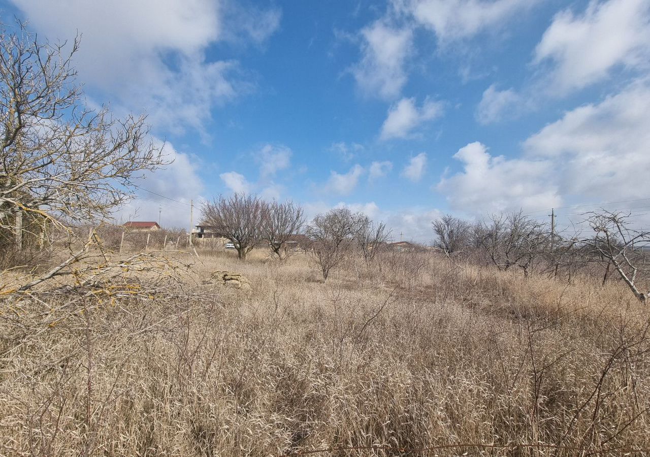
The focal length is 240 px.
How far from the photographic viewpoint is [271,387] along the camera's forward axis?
7.88 ft

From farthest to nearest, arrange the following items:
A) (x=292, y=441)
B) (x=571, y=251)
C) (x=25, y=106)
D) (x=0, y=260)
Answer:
1. (x=571, y=251)
2. (x=0, y=260)
3. (x=25, y=106)
4. (x=292, y=441)

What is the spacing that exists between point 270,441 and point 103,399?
1.46 meters

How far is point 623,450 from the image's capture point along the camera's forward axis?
5.59ft

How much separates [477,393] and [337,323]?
2177 millimetres

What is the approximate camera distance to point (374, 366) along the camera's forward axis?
2.67m

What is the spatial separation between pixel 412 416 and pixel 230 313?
369cm

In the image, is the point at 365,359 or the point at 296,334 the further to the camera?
the point at 296,334

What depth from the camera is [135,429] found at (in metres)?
1.83

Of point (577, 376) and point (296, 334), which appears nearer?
point (577, 376)

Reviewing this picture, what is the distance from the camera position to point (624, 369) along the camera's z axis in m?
2.49

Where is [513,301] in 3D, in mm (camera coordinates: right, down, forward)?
(5131, 1987, 6578)

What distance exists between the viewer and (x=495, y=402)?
212cm

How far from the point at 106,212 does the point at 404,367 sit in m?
6.15

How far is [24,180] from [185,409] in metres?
4.39

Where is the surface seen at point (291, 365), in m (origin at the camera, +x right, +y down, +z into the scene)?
(-0.38, 1.53, 2.69)

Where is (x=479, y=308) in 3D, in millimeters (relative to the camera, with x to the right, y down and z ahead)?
(2983, 1548, 4668)

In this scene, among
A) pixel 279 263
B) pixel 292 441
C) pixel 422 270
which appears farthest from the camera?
pixel 279 263

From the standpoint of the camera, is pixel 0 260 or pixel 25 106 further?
pixel 0 260

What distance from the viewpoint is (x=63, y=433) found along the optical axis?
5.38 ft

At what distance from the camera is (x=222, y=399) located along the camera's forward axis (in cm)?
211

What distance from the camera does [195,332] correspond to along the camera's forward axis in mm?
3518

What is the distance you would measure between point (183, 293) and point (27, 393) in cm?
195
